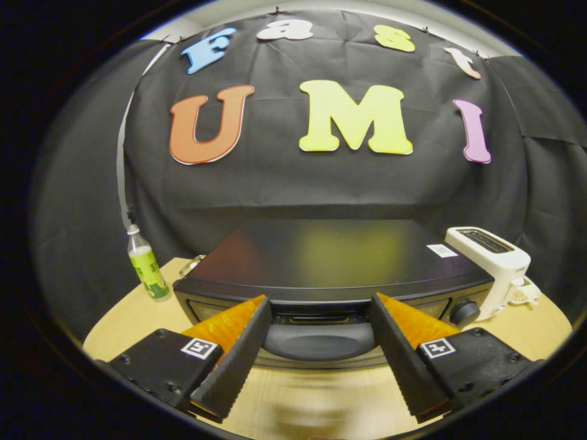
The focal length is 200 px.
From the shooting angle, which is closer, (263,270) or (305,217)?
(263,270)

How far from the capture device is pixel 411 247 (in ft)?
0.69

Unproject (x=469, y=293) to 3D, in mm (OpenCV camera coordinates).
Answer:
(163, 79, 120)

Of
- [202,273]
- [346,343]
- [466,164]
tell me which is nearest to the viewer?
[346,343]

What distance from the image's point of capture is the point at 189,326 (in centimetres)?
30.0

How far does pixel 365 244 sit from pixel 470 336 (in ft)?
0.60

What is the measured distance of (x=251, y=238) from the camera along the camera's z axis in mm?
269

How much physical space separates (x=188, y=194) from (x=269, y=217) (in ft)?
0.91

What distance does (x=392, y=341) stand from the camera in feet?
0.26

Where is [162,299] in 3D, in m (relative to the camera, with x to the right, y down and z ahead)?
(-0.314, 0.202, 0.354)

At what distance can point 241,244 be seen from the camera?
0.25m

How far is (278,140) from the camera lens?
526 mm

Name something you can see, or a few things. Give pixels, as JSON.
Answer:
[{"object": "bench", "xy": [127, 324]}]

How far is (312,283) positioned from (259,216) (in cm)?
40.7

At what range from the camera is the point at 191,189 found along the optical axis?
55.7cm

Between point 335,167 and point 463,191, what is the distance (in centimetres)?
45.2

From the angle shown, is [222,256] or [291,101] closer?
[222,256]

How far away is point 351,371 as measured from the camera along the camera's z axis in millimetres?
196
